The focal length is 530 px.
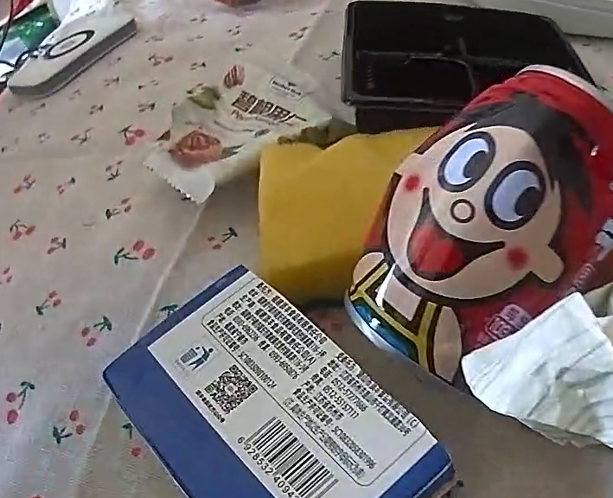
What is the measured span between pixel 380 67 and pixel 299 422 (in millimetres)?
180

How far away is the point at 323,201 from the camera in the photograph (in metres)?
0.173

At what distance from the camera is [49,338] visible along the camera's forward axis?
0.188m

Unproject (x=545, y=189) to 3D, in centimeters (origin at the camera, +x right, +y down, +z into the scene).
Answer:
(5.4, -1.6, 11.6)

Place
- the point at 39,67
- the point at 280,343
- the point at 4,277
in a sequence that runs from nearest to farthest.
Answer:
the point at 280,343, the point at 4,277, the point at 39,67

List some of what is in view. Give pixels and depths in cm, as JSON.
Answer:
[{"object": "blue box", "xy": [279, 432], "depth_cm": 12.6}]

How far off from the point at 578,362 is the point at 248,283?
96mm

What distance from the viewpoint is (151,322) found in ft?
0.606

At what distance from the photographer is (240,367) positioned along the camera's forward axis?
0.141 metres

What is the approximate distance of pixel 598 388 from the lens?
101mm

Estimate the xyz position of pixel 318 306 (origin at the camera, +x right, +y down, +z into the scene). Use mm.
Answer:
(4, 19, 177)

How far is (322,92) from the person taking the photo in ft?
0.876

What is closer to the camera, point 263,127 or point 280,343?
point 280,343

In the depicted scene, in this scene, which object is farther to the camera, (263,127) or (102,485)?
(263,127)

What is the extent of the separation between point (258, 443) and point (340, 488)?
2.4 cm

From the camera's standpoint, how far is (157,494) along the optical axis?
142 millimetres

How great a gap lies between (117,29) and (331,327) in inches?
12.03

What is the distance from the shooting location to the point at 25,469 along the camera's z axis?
6.04 inches
